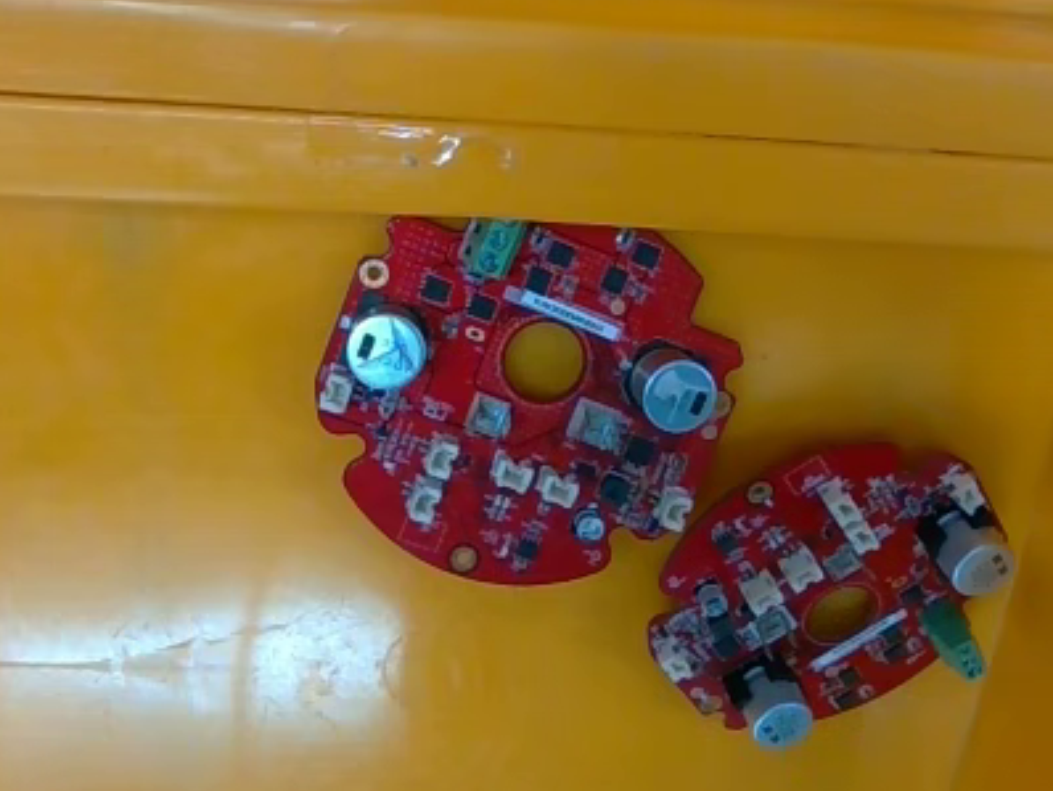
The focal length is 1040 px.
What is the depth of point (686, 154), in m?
0.162
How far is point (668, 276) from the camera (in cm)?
22.7
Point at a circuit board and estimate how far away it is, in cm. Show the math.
Pixel: (416, 353)
Edge pixels: (318, 391), (725, 416)
Apparent size = √((725 - 318)² + (416 - 391)²) = 408 px
Real size ≈ 9.2 cm
Distance from the camera = focal length × real size / apparent size = 1040 × 9.2 / 408 = 23.5 cm
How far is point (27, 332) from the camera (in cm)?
22.7
